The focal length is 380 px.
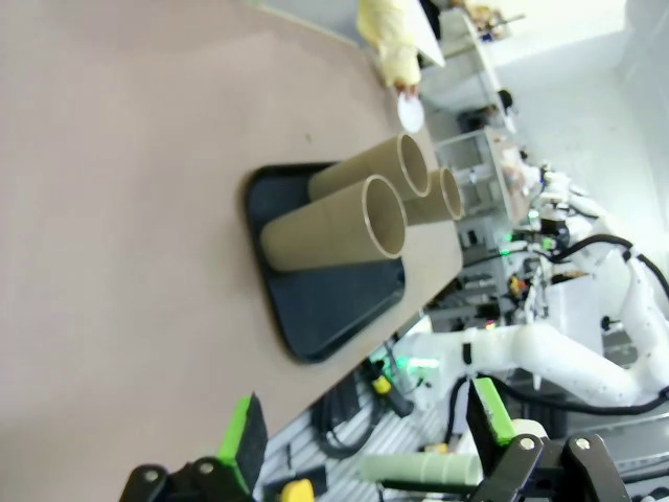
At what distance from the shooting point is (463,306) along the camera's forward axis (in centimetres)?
247.4

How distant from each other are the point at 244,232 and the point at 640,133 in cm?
479.8

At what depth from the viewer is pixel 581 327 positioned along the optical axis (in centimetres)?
182.4

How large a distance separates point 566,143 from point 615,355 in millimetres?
2411

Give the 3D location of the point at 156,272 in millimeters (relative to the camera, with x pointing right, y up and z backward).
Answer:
(-170, -15, -336)

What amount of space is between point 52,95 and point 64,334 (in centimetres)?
21.8

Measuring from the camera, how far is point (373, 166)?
1.524ft

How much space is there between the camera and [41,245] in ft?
0.81

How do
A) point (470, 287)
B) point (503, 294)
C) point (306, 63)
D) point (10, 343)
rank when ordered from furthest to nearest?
point (470, 287)
point (503, 294)
point (306, 63)
point (10, 343)

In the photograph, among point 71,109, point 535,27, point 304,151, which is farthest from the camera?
point 535,27

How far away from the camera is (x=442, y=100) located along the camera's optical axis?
13.179ft

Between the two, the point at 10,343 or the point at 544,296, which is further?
the point at 544,296

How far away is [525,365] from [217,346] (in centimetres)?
68.4

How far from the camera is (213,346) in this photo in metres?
0.37

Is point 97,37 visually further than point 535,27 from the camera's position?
No

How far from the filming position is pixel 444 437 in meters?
1.09

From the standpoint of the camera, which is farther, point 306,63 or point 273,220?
point 306,63

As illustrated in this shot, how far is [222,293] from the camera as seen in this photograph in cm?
39.4

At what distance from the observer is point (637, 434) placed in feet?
7.69

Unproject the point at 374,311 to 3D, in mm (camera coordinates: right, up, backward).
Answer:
(67, -89, -618)

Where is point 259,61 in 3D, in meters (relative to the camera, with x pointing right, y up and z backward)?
(-0.110, 0.289, -0.505)

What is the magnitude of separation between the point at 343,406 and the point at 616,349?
147.01 inches

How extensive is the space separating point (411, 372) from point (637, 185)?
4214 millimetres
